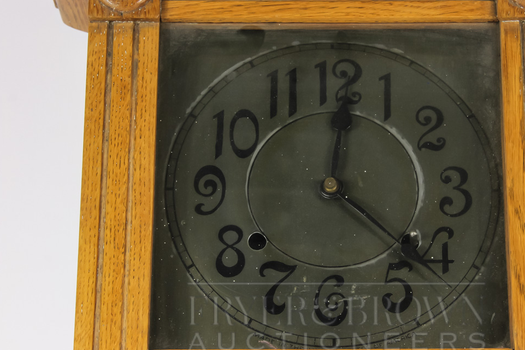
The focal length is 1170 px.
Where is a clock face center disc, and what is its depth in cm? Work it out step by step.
Position in the image: (318, 214)
Endpoints: (247, 192), (417, 189)
Apparent size = √((417 - 247)² + (192 - 189)²) = 170 px
Actual size ≈ 9.9 cm
Distance from the camera = focal length × actual size / apparent size = 1170 × 9.9 / 170 = 68.1 cm
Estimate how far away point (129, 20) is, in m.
0.687
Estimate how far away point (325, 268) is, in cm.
67.1
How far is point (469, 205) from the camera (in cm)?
67.7
